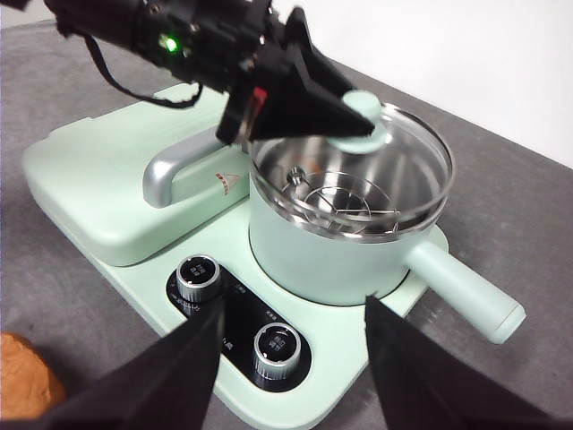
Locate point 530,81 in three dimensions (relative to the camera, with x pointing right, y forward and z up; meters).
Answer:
(0.334, 0.572, 0.186)

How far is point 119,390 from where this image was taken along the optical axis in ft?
0.244

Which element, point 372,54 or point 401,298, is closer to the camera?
point 401,298

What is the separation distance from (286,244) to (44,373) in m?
0.187

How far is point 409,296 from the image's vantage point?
338 mm

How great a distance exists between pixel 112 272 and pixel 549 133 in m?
0.602

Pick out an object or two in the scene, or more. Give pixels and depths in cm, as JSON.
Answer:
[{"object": "steel rack", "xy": [345, 202], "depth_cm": 36.5}]

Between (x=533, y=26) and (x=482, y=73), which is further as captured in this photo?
(x=482, y=73)

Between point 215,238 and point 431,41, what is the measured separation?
0.491 m

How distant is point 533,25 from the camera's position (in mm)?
536

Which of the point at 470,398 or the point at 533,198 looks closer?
the point at 470,398

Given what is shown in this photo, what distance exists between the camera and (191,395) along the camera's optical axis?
93 millimetres

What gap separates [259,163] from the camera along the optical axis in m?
0.310

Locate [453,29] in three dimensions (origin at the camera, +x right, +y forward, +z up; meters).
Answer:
(0.237, 0.603, 0.274)

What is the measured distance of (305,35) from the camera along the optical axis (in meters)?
0.284

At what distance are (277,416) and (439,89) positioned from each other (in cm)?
57.6

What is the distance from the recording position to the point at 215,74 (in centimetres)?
25.4

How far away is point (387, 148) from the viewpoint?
0.349m
